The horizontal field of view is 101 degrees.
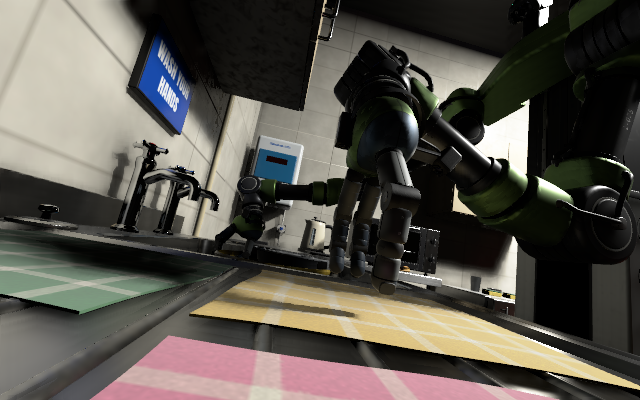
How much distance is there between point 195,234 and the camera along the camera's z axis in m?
1.067

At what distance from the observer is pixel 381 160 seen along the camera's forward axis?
206 mm

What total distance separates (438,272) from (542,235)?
1.923 meters

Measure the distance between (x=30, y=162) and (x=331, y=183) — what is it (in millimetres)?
619

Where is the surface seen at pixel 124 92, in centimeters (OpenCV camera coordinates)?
(-38.0, -20.9, 51.9)

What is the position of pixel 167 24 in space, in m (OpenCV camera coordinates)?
(-0.351, -0.404, 0.614)

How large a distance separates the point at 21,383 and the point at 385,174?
0.183 metres

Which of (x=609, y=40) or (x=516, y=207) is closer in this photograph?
(x=516, y=207)

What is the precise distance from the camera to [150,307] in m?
0.123

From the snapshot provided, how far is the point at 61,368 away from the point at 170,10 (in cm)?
78.4

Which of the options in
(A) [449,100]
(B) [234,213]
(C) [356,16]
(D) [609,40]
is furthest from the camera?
(C) [356,16]

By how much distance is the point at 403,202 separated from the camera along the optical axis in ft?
0.568

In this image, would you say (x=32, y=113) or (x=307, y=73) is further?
(x=307, y=73)

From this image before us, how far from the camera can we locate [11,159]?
33.9 cm

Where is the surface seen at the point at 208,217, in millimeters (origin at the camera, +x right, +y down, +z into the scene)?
(-534, 84, 1277)

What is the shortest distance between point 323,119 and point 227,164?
0.989 meters

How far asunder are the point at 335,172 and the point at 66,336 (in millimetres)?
2023

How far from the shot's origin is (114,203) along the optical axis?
0.540m

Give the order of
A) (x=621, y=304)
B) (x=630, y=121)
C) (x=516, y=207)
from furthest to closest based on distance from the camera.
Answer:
1. (x=621, y=304)
2. (x=630, y=121)
3. (x=516, y=207)

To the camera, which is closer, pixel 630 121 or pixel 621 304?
pixel 630 121

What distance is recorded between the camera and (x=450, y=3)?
7.008 ft

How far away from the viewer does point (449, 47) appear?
2.429m

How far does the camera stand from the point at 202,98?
2.972 ft
